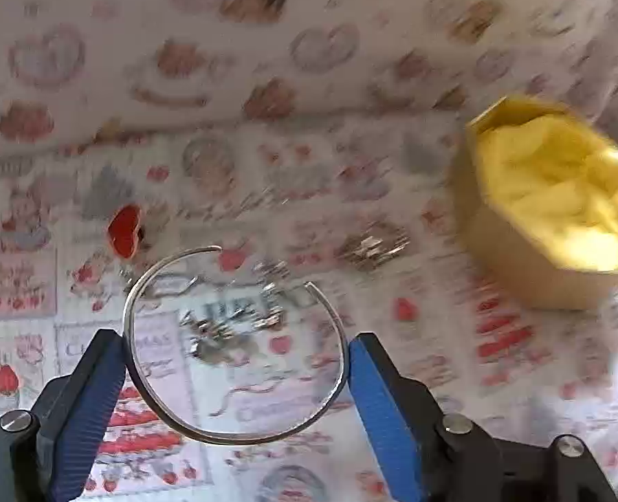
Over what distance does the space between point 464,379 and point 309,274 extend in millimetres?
88

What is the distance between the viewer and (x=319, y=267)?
0.193 metres

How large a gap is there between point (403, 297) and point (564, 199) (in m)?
0.125

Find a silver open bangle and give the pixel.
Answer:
(235,348)

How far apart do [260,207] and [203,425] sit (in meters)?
0.104

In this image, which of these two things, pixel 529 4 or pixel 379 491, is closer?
pixel 379 491

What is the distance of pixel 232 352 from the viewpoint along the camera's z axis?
0.548 feet

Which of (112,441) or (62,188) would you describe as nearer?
(112,441)

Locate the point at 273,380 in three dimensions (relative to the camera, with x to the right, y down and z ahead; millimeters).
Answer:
(-13, 52, 165)

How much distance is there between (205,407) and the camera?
154 mm

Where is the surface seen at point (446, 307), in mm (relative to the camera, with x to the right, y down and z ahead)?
(67, 27, 196)

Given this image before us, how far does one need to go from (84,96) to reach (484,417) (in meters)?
0.240

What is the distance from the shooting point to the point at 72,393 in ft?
0.261

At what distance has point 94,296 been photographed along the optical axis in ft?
0.536

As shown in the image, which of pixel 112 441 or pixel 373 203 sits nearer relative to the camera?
pixel 112 441

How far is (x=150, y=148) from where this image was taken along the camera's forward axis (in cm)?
20.3

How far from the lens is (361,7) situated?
17.9 cm

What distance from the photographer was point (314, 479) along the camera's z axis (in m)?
0.148
